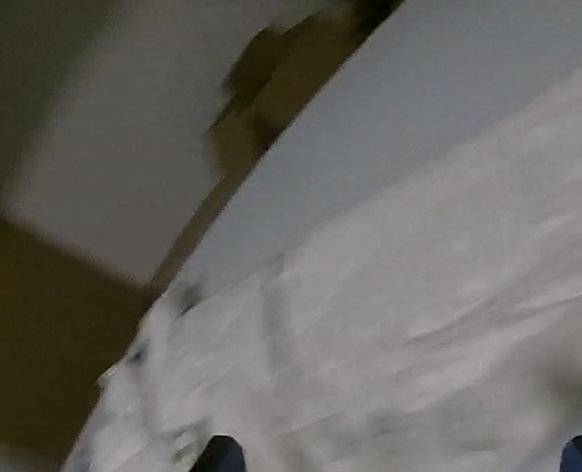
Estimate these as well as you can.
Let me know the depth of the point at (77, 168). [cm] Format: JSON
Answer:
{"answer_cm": 182.0}
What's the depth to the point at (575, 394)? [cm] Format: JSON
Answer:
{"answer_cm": 27.4}
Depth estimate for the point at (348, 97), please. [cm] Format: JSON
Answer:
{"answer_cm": 79.4}
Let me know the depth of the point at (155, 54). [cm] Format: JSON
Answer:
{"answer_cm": 169.7}
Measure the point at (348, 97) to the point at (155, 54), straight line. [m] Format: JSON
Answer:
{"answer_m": 1.171}
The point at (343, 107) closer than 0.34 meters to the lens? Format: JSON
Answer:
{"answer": false}
